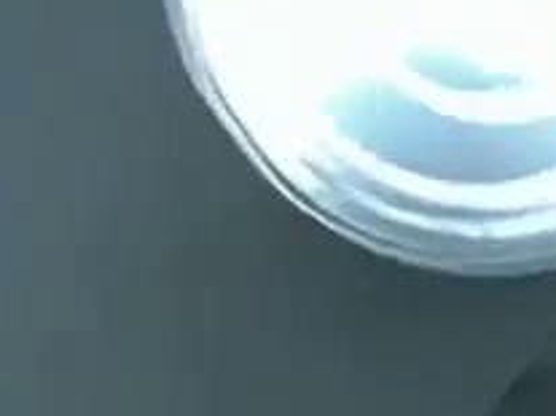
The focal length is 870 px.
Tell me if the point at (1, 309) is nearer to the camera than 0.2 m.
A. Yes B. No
A.
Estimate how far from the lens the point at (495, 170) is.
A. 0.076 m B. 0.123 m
B.
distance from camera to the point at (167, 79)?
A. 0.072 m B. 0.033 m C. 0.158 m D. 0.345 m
C.
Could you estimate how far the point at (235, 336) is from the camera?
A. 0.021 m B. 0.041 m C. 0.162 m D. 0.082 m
C.
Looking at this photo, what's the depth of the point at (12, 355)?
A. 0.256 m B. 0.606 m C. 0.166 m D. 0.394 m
C.
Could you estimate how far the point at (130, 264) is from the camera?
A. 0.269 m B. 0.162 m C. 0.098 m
B.
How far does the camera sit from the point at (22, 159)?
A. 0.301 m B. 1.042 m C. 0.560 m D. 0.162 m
D.
